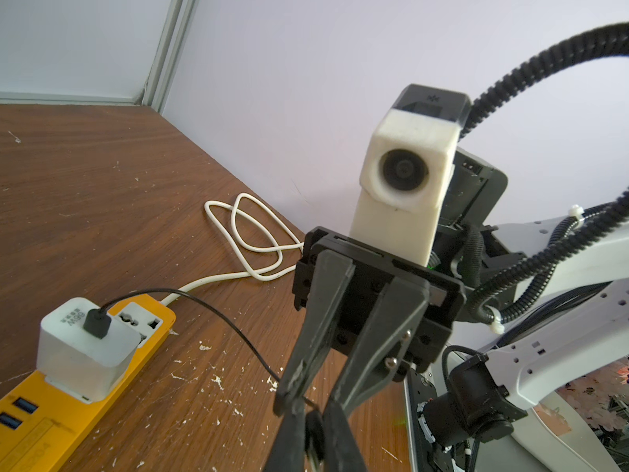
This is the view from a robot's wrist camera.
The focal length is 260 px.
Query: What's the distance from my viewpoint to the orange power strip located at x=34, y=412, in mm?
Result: 158
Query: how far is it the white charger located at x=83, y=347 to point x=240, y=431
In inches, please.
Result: 6.4
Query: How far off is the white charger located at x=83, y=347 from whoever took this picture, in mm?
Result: 156
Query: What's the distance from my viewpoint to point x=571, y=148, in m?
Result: 0.478
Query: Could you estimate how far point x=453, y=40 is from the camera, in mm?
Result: 471
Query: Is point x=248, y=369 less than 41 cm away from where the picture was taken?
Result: Yes.
